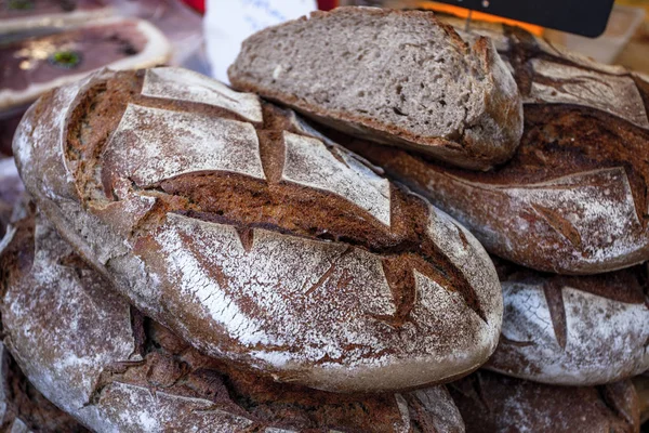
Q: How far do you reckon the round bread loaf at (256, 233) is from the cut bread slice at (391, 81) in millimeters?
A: 166 millimeters
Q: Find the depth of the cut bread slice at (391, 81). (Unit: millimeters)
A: 562 millimeters
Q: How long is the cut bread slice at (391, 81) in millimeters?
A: 203 millimeters
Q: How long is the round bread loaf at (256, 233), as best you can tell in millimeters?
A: 318 millimeters
